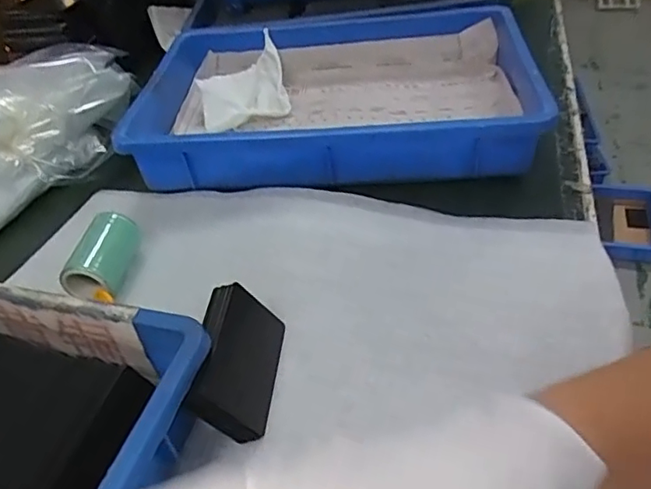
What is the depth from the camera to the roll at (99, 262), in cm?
43.9
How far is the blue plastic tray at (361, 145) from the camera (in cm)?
56.0
